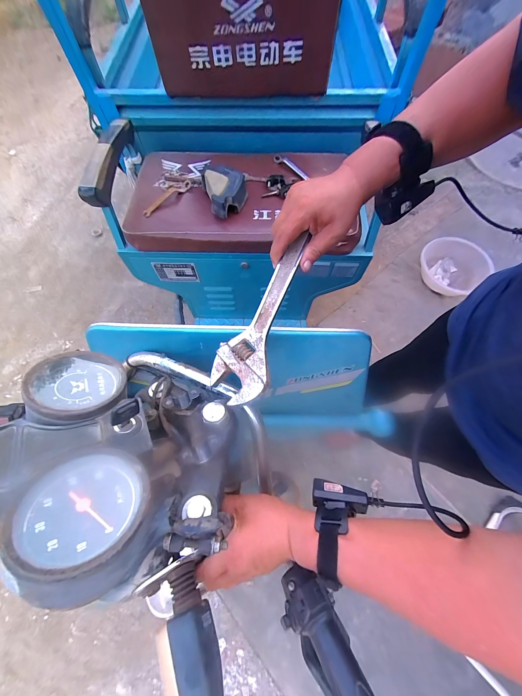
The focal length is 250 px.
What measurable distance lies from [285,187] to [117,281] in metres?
1.031

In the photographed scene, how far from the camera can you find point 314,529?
0.287 metres

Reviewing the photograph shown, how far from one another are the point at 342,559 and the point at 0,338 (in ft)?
5.442

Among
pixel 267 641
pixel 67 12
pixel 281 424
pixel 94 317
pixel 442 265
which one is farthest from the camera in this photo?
pixel 442 265

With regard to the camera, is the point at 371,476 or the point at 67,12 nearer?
the point at 67,12

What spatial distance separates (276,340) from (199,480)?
0.211 metres

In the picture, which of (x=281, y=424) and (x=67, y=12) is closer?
(x=281, y=424)

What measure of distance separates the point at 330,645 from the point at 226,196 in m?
0.767

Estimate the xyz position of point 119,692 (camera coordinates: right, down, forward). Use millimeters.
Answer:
(-431, 1051, 776)

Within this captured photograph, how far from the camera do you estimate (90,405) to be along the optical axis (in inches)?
10.30

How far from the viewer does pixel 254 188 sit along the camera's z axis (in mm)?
676

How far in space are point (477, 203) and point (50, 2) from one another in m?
1.978

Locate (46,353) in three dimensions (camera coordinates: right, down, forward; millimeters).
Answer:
(-996, 25, 1184)

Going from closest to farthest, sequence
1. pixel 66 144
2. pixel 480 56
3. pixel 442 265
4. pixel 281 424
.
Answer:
pixel 480 56 → pixel 281 424 → pixel 442 265 → pixel 66 144

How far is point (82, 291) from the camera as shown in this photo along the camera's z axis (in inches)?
53.14

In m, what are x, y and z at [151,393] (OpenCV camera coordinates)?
(-0.156, 0.064, 0.361)

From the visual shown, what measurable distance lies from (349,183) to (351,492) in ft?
1.268

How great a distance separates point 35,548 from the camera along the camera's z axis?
16.9 cm

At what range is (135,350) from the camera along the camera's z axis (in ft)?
1.332

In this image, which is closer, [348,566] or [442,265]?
[348,566]

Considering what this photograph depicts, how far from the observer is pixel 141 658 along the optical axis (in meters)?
0.816

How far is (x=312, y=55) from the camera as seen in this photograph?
1.934 feet

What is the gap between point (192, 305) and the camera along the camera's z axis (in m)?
0.906
